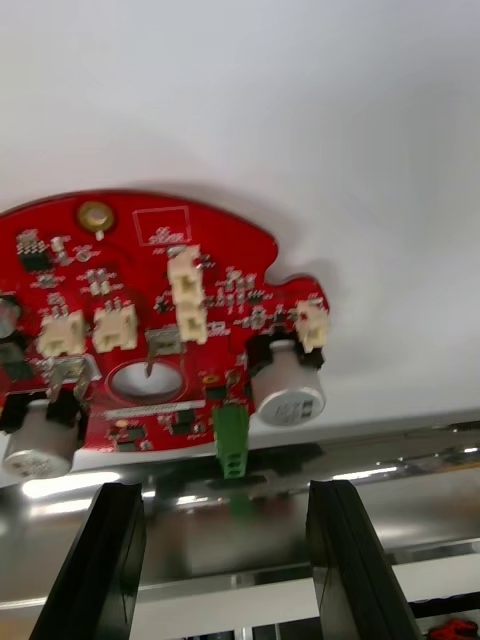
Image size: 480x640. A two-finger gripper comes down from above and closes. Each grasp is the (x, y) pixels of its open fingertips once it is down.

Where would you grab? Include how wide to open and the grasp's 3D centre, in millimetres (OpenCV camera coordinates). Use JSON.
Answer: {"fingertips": [[123, 290], [248, 295]], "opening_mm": 26, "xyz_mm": [-9, -4, 81]}

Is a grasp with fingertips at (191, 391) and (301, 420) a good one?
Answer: No

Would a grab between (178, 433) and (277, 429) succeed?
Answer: Yes

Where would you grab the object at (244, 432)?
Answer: [[172, 427], [279, 430]]

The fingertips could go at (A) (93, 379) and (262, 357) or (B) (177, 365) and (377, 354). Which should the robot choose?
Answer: B

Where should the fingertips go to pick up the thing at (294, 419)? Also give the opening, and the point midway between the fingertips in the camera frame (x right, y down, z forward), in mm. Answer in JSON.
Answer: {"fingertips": [[199, 370], [362, 348]], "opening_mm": 40, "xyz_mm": [13, 12, 96]}

